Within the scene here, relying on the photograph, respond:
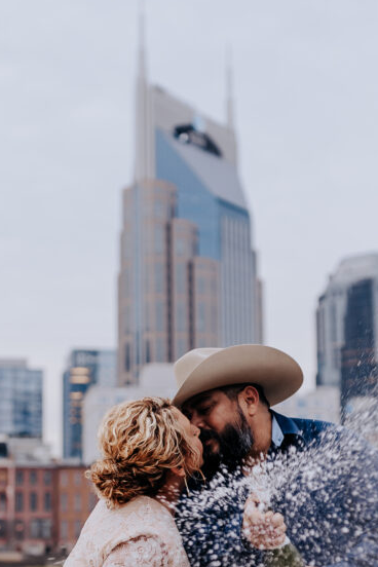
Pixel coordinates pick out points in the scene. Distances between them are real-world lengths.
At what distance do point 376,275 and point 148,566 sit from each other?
68.5 ft

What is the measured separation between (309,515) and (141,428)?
1.88ft

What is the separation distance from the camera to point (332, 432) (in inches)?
103

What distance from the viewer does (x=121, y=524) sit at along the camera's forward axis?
2245 millimetres

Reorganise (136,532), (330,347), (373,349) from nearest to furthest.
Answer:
(136,532) → (373,349) → (330,347)

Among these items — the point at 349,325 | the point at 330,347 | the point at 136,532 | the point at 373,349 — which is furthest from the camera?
the point at 330,347

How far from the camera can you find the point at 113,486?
2.28 meters

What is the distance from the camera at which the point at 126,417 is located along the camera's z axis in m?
2.30

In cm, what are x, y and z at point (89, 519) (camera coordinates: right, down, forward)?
(-26, 63, 237)

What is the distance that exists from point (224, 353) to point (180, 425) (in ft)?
0.91

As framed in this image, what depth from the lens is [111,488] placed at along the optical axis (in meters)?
2.28

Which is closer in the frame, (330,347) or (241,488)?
(241,488)

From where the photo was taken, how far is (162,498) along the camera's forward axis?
7.65 feet

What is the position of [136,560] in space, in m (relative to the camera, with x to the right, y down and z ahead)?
(-0.13, 0.68, 2.17)

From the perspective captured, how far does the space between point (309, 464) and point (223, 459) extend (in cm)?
25

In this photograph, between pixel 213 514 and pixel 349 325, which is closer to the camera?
pixel 213 514

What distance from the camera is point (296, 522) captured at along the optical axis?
2475mm

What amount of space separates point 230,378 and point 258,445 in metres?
0.21

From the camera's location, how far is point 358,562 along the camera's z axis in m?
2.34

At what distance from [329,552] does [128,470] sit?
2.04 ft

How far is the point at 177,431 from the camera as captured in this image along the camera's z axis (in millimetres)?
2317

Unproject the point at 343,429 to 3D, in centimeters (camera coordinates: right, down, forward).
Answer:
(45, 43, 261)
